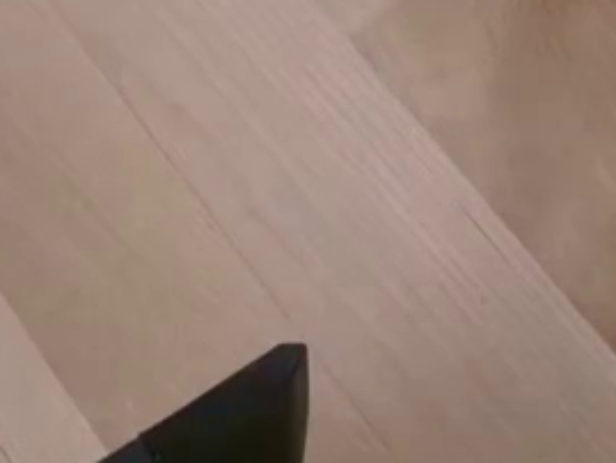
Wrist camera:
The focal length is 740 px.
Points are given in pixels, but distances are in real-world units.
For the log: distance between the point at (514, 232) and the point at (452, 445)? distance from the point at (514, 232) to the point at (452, 445) is roughly 4.4 cm
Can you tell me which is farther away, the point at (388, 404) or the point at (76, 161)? Between the point at (388, 404) and the point at (76, 161), the more distant from the lens is the point at (76, 161).
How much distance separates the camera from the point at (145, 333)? From the viewpoint of this photo, the point at (145, 333) is 15.8 cm away.
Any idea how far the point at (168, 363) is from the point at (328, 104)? distance from the point at (168, 363) to the point at (328, 104) is roughly 6.4 cm
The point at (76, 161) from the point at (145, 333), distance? The 3D distance between the point at (76, 161) and the point at (145, 333) comes to 4.1 cm.
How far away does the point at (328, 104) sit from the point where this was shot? From the lens, the point at (328, 104) is about 16.0 cm away.
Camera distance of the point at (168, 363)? The distance from the camera to the point at (168, 363) is 15.6 cm.
